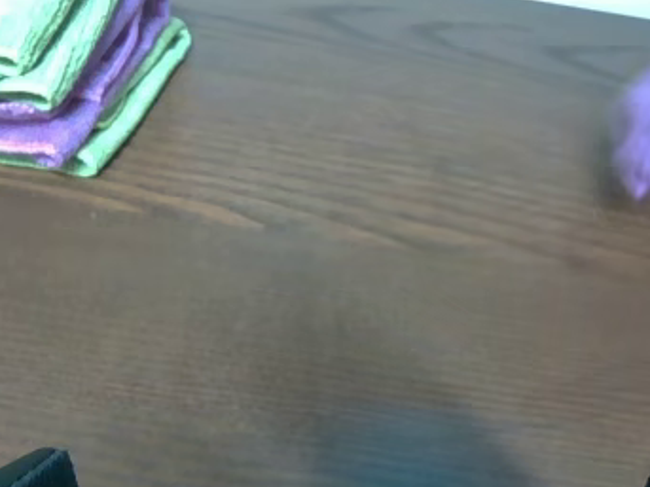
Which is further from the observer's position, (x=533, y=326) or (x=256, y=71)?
(x=256, y=71)

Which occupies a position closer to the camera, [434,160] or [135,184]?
[135,184]

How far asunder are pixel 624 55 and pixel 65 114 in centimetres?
43.1

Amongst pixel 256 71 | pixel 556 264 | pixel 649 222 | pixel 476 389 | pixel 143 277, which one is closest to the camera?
pixel 476 389

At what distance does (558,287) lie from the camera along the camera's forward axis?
0.31 metres

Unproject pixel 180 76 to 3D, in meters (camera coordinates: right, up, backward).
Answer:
(-0.093, 0.108, -0.408)

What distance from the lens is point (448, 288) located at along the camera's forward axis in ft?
0.98

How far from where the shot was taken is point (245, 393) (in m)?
0.25

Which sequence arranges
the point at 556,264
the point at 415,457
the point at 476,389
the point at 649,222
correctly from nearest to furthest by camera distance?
the point at 415,457 < the point at 476,389 < the point at 556,264 < the point at 649,222

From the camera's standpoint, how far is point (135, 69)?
36.6cm

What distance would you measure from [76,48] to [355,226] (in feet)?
0.53

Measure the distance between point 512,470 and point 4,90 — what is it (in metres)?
0.27

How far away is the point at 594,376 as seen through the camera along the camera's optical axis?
27.0cm

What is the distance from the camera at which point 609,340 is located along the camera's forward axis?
0.937 feet

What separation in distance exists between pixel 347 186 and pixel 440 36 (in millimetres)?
208

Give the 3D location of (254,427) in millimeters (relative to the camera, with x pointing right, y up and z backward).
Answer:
(-27, -72, -238)

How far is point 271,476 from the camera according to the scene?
8.86 inches

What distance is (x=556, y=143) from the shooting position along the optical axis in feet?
1.31

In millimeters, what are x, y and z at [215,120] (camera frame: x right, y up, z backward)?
(-66, 74, -377)

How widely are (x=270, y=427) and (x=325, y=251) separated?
10.0 centimetres

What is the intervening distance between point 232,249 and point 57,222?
86mm

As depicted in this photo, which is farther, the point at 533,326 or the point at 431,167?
the point at 431,167

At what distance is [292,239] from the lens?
31.3 cm
